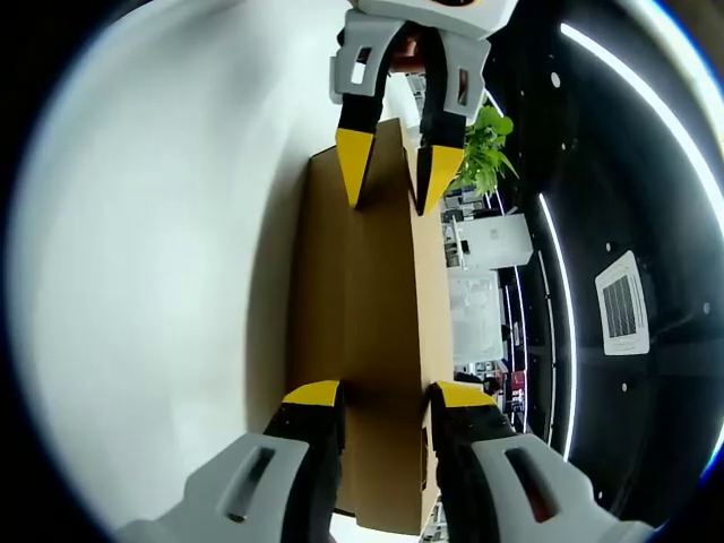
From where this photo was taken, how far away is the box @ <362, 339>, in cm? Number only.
12
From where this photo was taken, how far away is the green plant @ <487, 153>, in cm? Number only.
55
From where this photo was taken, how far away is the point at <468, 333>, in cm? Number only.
103
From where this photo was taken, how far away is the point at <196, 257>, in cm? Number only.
10
